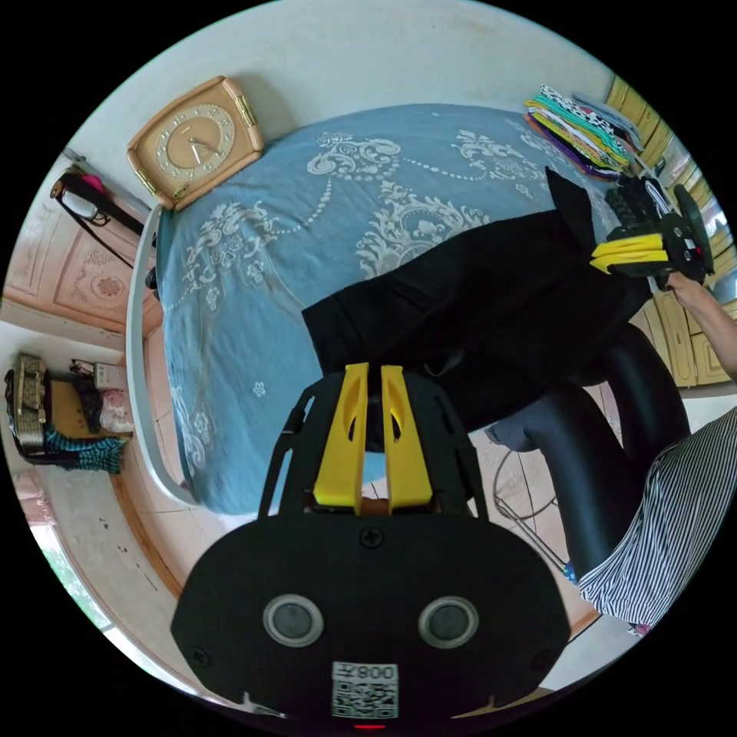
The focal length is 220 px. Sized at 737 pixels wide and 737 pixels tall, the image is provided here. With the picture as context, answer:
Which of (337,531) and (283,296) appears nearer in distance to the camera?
(337,531)

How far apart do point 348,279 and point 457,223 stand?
33.2 centimetres

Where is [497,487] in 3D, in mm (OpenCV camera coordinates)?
(744, 665, 1045)

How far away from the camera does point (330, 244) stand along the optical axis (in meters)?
0.48

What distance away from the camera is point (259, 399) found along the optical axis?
455 mm

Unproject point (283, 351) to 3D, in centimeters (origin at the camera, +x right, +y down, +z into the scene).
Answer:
(-20.1, -5.4, 46.5)

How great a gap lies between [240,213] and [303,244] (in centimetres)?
33.4

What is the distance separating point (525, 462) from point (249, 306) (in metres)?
1.53

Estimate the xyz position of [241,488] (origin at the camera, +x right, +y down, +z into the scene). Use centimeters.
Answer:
(-32.5, 28.2, 43.5)

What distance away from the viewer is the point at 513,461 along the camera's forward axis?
1.05 m

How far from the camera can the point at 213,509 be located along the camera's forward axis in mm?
429

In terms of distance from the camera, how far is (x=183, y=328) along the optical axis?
499mm

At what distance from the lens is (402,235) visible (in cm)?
46.8

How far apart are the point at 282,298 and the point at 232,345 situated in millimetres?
176

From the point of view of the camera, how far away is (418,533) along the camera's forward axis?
48 mm

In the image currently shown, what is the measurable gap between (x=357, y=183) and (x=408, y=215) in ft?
0.69

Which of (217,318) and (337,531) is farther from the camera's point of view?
(217,318)

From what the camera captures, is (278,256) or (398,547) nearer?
(398,547)

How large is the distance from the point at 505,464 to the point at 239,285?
1480 millimetres

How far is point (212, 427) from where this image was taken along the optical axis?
1.503 feet

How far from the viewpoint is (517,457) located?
104.3 cm
